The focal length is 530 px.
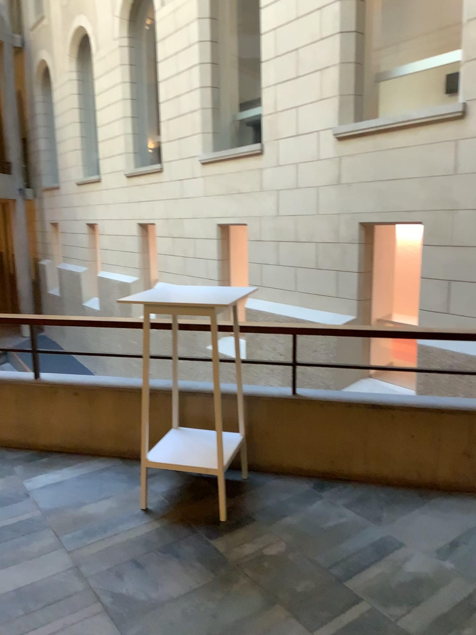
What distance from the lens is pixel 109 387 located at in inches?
139

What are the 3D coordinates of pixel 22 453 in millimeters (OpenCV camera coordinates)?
(-1469, 981, 3605)

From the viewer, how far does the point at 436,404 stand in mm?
3062

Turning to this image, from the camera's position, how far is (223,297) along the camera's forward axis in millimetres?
2797

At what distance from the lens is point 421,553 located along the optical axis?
2.48m

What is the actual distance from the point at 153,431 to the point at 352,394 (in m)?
1.26

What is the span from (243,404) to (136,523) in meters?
0.95

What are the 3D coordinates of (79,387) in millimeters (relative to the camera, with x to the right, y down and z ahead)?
(-1069, 518, 3572)

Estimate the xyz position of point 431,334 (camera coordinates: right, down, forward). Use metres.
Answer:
(1.12, 0.14, 3.05)

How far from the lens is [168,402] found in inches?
134

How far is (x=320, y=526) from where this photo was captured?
8.90 ft

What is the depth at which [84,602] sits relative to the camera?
218 centimetres

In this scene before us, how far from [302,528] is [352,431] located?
0.72m

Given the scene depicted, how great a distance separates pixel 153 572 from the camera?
2.36 m

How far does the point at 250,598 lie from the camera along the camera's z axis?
2.21m

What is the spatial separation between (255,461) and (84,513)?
3.52ft

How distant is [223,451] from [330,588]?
86cm

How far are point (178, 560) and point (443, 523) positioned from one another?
1364 mm
